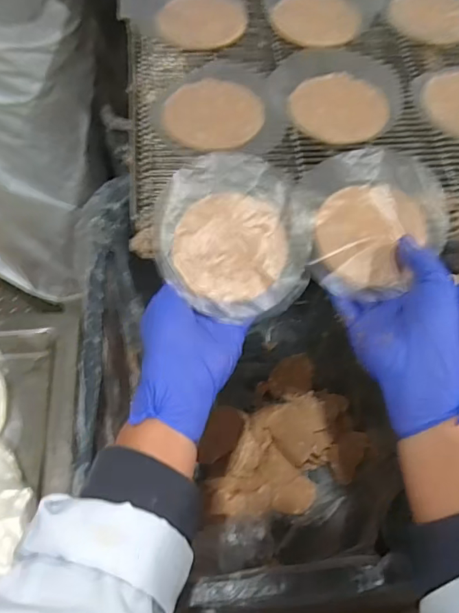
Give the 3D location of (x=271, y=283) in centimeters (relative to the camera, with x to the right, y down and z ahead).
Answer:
(3.3, -1.7, 37.8)

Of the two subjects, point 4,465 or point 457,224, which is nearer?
point 457,224

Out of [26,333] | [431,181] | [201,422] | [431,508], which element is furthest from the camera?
[26,333]

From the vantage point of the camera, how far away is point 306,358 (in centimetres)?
76.4

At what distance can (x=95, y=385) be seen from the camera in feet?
1.622

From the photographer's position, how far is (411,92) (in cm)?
46.3

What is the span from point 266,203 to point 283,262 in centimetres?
4.8

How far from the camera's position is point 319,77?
470 mm

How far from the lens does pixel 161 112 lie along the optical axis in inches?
17.74

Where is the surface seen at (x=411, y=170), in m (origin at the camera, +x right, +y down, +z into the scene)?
(0.144, -0.106, 0.386)

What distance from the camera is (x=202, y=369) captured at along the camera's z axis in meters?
0.345

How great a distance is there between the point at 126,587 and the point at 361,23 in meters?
0.550

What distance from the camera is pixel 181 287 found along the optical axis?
0.374 meters

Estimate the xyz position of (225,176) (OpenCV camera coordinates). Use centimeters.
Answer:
(-0.2, -10.0, 38.6)

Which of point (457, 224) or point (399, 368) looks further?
point (457, 224)

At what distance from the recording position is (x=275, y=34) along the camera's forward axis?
0.510m

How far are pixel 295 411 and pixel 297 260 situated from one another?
33.3cm

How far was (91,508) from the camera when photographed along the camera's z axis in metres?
0.276

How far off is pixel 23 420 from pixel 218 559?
26.3 cm

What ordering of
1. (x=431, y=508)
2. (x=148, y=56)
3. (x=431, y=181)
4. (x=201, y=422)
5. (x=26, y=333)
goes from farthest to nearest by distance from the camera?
(x=26, y=333) → (x=148, y=56) → (x=431, y=181) → (x=201, y=422) → (x=431, y=508)

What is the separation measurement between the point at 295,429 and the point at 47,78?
0.577 m

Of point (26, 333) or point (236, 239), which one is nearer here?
point (236, 239)

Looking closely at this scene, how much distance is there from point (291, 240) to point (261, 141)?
0.108 meters
